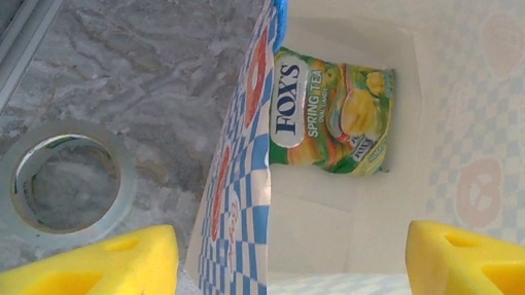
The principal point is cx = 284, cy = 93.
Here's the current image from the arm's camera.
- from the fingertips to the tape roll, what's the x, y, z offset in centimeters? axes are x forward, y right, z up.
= (23.7, -20.0, -0.6)
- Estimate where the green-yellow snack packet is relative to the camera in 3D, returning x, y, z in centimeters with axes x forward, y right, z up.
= (41.5, 4.8, -1.6)
